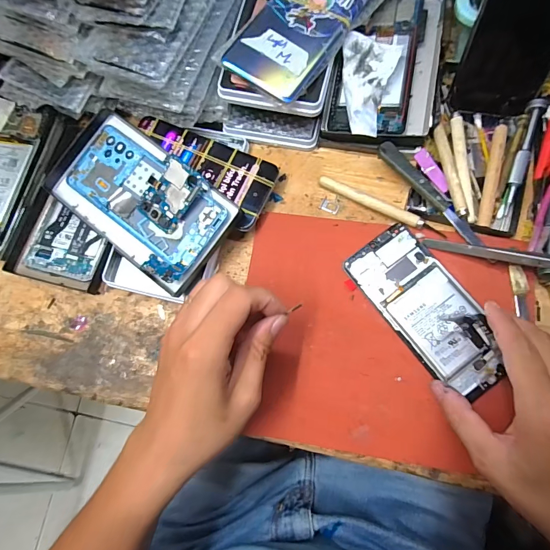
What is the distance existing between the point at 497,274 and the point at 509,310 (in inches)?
1.29

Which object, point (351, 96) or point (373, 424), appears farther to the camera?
point (351, 96)

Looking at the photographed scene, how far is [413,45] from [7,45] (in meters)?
0.38

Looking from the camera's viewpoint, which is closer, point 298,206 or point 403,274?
point 403,274

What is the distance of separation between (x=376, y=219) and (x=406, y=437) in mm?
195

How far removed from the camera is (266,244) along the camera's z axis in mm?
352

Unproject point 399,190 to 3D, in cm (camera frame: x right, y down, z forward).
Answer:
(12.3, -8.4, 35.7)

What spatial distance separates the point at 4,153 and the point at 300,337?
0.36m

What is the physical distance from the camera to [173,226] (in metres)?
0.34

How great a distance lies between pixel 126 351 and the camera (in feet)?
1.11

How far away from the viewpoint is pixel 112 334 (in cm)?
34.6

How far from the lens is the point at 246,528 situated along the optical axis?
40.0 cm

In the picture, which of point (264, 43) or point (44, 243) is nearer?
point (264, 43)

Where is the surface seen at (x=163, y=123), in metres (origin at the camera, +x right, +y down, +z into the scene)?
(-0.114, -0.155, 0.369)

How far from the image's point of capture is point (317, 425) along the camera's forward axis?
0.31m

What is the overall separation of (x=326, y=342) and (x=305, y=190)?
15.3cm

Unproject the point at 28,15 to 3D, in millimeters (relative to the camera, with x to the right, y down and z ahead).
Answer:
(-211, -221, 309)

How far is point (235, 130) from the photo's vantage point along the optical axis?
37.3 centimetres

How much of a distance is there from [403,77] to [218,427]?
0.34 metres

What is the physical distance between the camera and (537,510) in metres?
0.23

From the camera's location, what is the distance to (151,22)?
0.29 m
